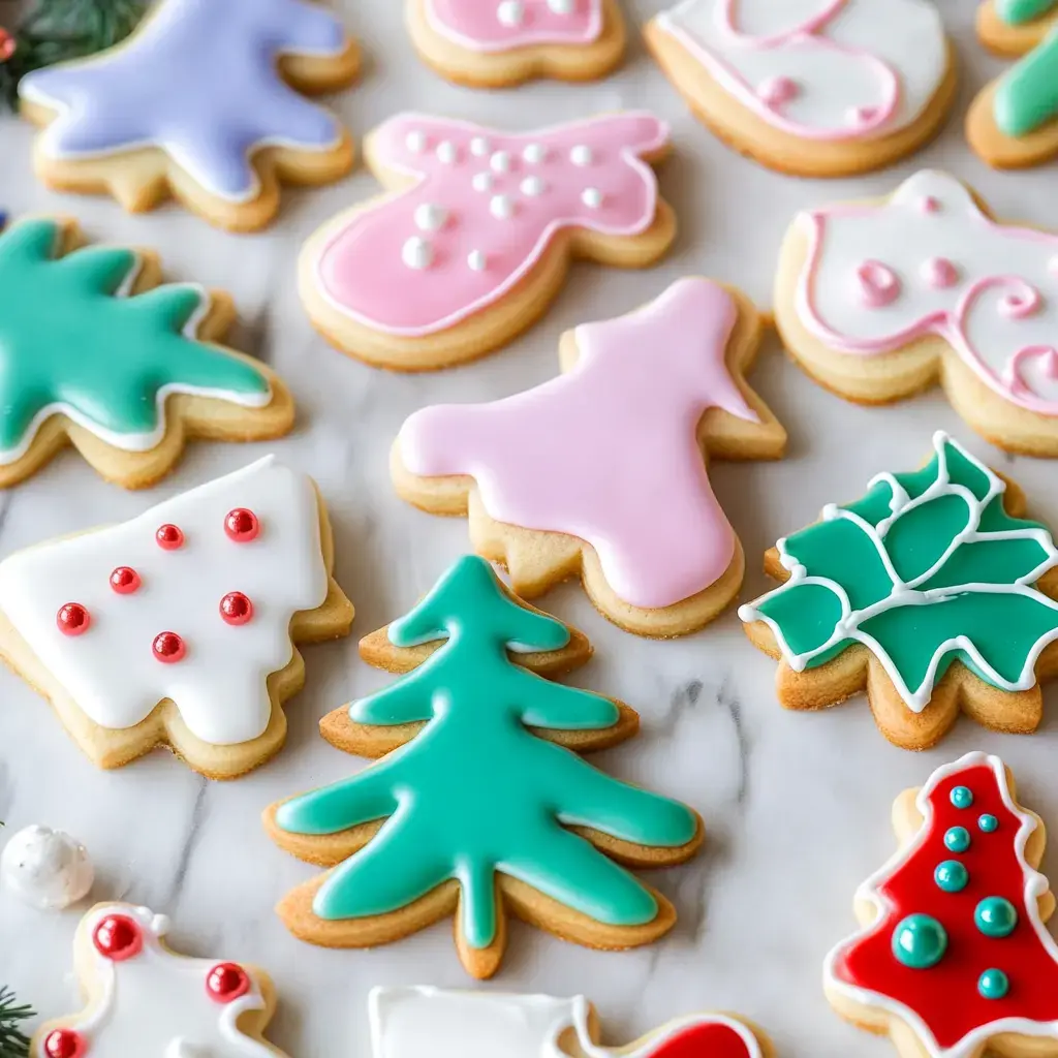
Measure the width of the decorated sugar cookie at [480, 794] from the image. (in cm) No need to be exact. 7
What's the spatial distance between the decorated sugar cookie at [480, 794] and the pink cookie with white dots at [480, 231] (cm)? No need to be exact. 13
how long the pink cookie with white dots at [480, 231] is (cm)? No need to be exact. 9
